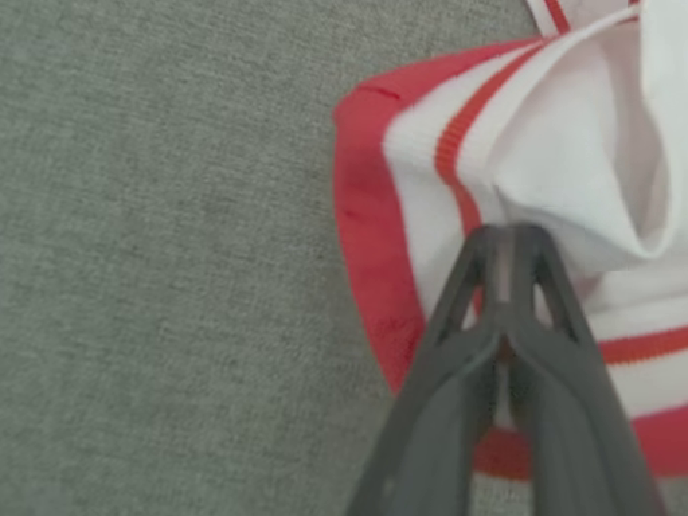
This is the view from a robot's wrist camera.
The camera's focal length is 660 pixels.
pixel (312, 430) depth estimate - 13 cm
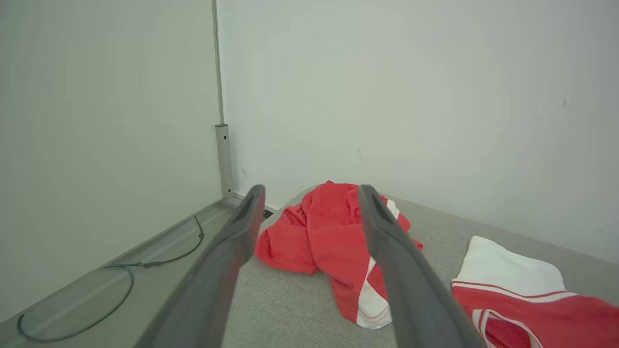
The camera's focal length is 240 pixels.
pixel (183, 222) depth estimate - 80 cm
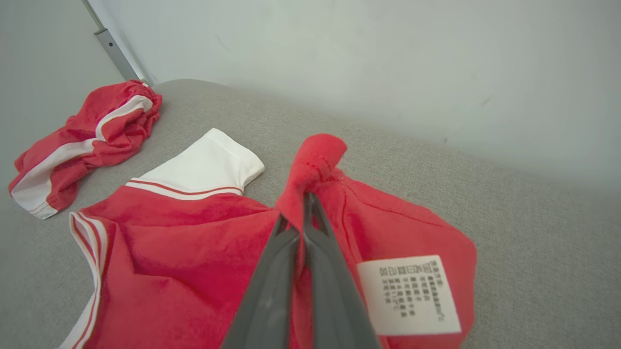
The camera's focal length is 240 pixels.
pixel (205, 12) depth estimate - 51 cm
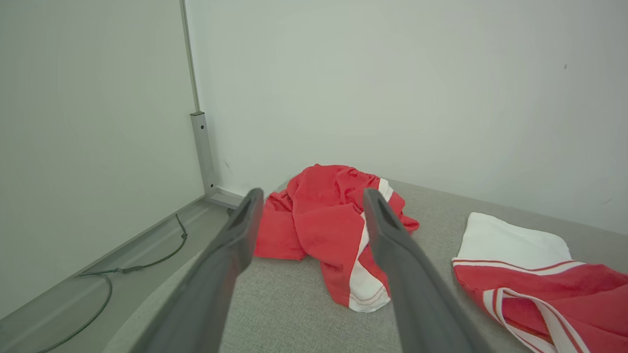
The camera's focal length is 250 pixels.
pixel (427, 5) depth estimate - 48 cm
